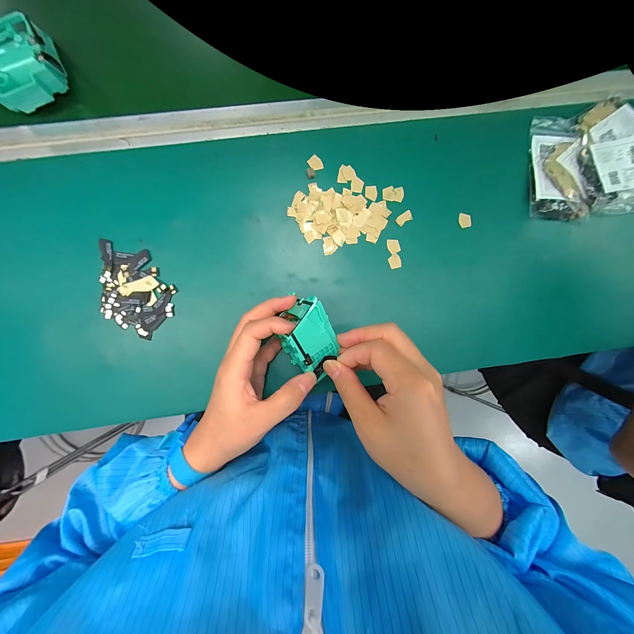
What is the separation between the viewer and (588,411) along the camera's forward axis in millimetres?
427

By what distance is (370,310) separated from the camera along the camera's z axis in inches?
12.50

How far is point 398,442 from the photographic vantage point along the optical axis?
18.4 cm

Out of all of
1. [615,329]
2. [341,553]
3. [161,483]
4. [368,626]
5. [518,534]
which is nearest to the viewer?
[368,626]

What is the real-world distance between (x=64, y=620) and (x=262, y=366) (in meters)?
0.201

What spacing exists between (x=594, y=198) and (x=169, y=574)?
1.753 ft

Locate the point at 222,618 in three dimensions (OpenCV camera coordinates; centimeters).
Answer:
(-5.6, 17.7, 15.6)

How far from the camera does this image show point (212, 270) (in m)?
0.305

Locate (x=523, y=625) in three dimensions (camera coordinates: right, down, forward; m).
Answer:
(0.112, 0.168, 0.145)

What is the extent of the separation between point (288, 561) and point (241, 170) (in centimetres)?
35.3

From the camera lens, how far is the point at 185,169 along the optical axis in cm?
30.0

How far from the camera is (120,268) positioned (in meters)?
0.294

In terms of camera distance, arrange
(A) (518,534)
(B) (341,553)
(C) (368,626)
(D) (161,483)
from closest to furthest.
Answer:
(C) (368,626) → (B) (341,553) → (A) (518,534) → (D) (161,483)

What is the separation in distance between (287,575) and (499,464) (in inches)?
8.34

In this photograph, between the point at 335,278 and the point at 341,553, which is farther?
the point at 335,278

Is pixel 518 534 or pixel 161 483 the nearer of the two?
pixel 518 534

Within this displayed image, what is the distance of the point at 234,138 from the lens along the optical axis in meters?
0.304

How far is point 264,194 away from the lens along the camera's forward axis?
0.305m

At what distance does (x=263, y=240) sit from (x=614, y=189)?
1.335 feet

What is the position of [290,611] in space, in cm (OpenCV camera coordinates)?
(-1.4, 15.7, 14.2)

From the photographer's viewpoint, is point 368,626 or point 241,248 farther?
point 241,248

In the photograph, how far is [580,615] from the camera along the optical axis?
0.541ft

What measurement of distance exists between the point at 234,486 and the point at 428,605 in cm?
14.9
